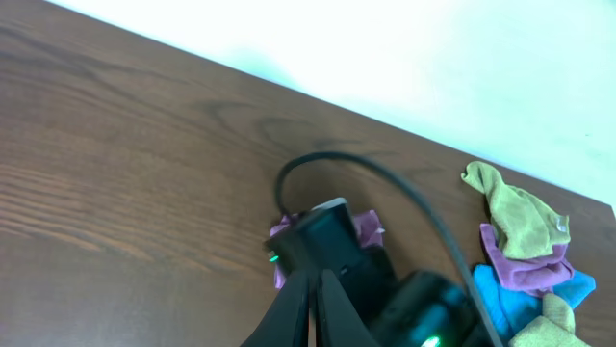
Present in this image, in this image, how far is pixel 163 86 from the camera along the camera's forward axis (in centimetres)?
50.5

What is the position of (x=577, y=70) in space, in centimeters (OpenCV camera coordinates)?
(45.5, -17.6, 52.7)

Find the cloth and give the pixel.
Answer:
(369, 228)

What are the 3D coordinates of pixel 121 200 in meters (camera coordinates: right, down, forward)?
(-0.254, 0.035, 0.418)

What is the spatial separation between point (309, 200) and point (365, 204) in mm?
108

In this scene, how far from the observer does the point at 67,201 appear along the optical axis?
39.4cm

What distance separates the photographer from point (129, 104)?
1.549 feet

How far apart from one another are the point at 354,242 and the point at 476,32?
43.4 centimetres

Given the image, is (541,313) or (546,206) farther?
(546,206)

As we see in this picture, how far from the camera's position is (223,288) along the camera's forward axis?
16.66 inches

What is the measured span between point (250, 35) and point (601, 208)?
1.01 meters

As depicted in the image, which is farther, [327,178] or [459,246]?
[459,246]

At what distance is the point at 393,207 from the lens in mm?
585

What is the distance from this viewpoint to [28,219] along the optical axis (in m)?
0.37

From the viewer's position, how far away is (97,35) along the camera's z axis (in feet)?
1.63

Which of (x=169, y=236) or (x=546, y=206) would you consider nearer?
(x=169, y=236)

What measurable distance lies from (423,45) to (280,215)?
36.5 cm

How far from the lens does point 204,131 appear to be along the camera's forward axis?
0.50 metres
